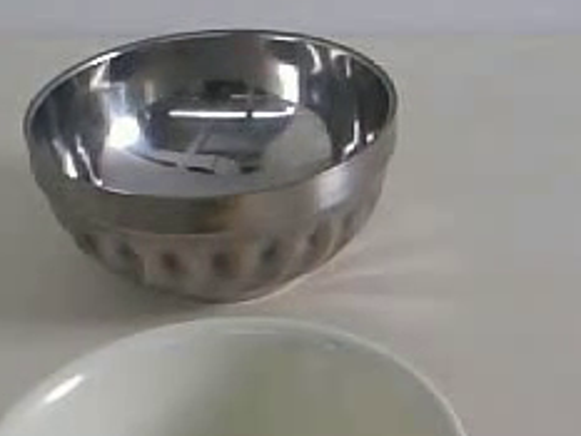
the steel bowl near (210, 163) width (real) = 12 cm
